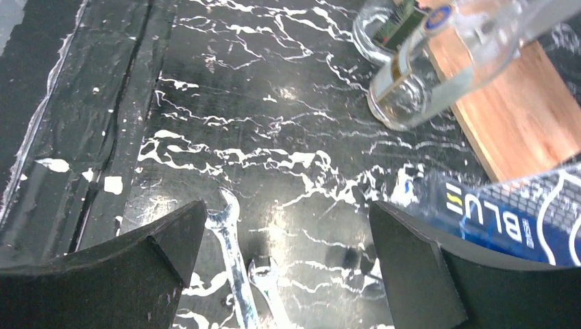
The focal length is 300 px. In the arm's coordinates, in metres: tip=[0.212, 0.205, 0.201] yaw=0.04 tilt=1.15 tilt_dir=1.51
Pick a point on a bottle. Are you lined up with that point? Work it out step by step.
Bottle: at (473, 31)
Spot straight below the gripper: (247, 229)
Offset right in the picture ≈ 0.167 m
Offset up in the picture ≈ 0.155 m
Picture right, in the arm's axes = (cos(yaw), sin(yaw)) = (cos(0.04), sin(0.04)) = (0.999, 0.040)
Picture up, in the arm's axes = (-sin(yaw), cos(yaw)) = (-0.040, 0.999)
Move = offset right · picture right + offset up · picture up = 0.167 · (0.999, 0.040) + 0.155 · (-0.040, 0.999) = (0.161, 0.162) m
Target = tip + move = (0.212, 0.205) + (0.161, 0.162) = (0.373, 0.367) m
Length of the move = √(0.161² + 0.162²) = 0.228 m
Lined up (within 0.02 m)? 0.228 ≥ 0.02, so no
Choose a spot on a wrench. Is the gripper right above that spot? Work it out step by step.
Wrench: at (220, 223)
Spot straight below the gripper: (247, 229)
Offset right in the picture ≈ -0.029 m
Offset up in the picture ≈ 0.005 m
Picture right, in the arm's axes = (cos(yaw), sin(yaw)) = (cos(0.04), sin(0.04)) = (0.999, 0.040)
Picture up, in the arm's axes = (-sin(yaw), cos(yaw)) = (-0.040, 0.999)
Move = offset right · picture right + offset up · picture up = -0.029 · (0.999, 0.040) + 0.005 · (-0.040, 0.999) = (-0.029, 0.004) m
Target = tip + move = (0.212, 0.205) + (-0.029, 0.004) = (0.183, 0.209) m
Length of the move = √((-0.029)² + 0.004²) = 0.029 m
Lined up (within 0.02 m)? 0.029 ≥ 0.02, so no
